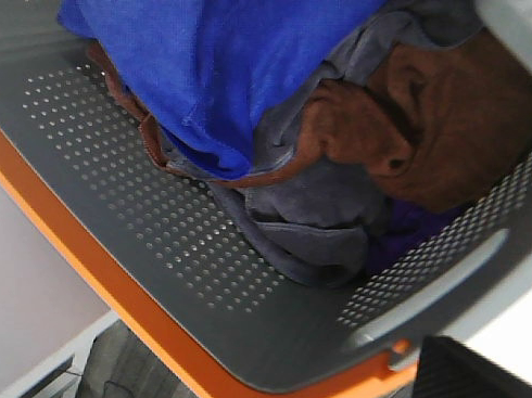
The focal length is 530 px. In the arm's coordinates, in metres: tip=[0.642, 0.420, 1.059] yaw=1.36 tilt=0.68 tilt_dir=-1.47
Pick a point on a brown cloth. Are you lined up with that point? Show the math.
Brown cloth: pixel (422, 120)
Spot straight below the gripper: (483, 104)
Gap right in the picture ≈ -0.030 m
Gap up in the picture ≈ -0.019 m
Picture right, in the arm's axes = (cos(yaw), sin(yaw)) = (cos(1.36), sin(1.36)) = (0.209, 0.978)
Picture up, in the arm's axes = (-sin(yaw), cos(yaw)) = (-0.978, 0.209)
Move = gap right * picture right + gap up * picture up = -0.030 * (0.209, 0.978) + (-0.019) * (-0.978, 0.209) = (0.012, -0.033) m
New position = tip + move = (0.642, 0.420) + (0.012, -0.033) = (0.654, 0.387) m
Distance to move = sqrt(0.012^2 + (-0.033)^2) = 0.035 m
Lined up (within 0.02 m)? 0.035 >= 0.02, so no
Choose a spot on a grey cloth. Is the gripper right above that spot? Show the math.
Grey cloth: pixel (314, 228)
Spot straight below the gripper: (483, 104)
Gap right in the picture ≈ -0.077 m
Gap up in the picture ≈ -0.101 m
Picture right, in the arm's axes = (cos(yaw), sin(yaw)) = (cos(1.36), sin(1.36)) = (0.209, 0.978)
Picture up, in the arm's axes = (-sin(yaw), cos(yaw)) = (-0.978, 0.209)
Move = gap right * picture right + gap up * picture up = -0.077 * (0.209, 0.978) + (-0.101) * (-0.978, 0.209) = (0.083, -0.096) m
New position = tip + move = (0.642, 0.420) + (0.083, -0.096) = (0.725, 0.324) m
Distance to move = sqrt(0.083^2 + (-0.096)^2) = 0.127 m
Lined up (within 0.02 m)? 0.127 >= 0.02, so no
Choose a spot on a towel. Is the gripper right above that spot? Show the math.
Towel: pixel (227, 65)
Spot straight below the gripper: (483, 104)
Gap right in the picture ≈ -0.154 m
Gap up in the picture ≈ -0.001 m
Picture right, in the arm's axes = (cos(yaw), sin(yaw)) = (cos(1.36), sin(1.36)) = (0.209, 0.978)
Picture up, in the arm's axes = (-sin(yaw), cos(yaw)) = (-0.978, 0.209)
Move = gap right * picture right + gap up * picture up = -0.154 * (0.209, 0.978) + (-0.001) * (-0.978, 0.209) = (-0.031, -0.151) m
New position = tip + move = (0.642, 0.420) + (-0.031, -0.151) = (0.611, 0.269) m
Distance to move = sqrt((-0.031)^2 + (-0.151)^2) = 0.154 m
Lined up (within 0.02 m)? 0.154 >= 0.02, so no
